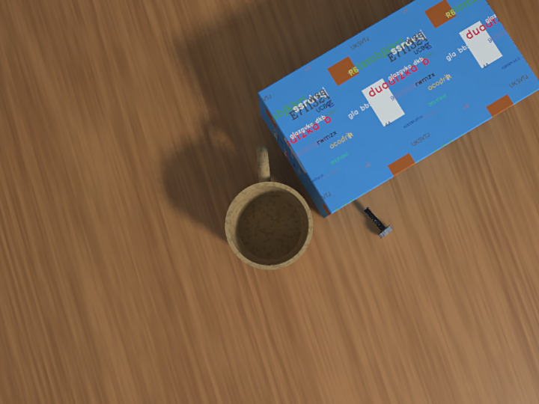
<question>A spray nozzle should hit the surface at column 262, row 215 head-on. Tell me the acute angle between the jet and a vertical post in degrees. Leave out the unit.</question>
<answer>0</answer>
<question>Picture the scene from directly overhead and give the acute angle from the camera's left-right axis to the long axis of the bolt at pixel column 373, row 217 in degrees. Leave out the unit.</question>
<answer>50</answer>
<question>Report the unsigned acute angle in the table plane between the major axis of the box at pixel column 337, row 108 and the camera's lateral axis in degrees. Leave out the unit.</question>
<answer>31</answer>
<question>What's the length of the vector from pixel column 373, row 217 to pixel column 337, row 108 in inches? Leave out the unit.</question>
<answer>4.5</answer>
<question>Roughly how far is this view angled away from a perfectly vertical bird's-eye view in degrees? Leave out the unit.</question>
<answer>5</answer>
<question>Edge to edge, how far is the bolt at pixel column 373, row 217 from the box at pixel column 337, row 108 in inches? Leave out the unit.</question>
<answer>0.5</answer>
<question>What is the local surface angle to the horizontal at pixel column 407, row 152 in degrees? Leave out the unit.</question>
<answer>0</answer>
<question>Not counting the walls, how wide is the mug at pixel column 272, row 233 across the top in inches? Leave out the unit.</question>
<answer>2.6</answer>
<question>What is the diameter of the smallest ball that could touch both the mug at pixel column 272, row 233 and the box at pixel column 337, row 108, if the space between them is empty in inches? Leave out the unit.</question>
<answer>0.4</answer>
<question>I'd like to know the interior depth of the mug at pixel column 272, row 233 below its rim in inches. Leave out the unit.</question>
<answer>2.2</answer>
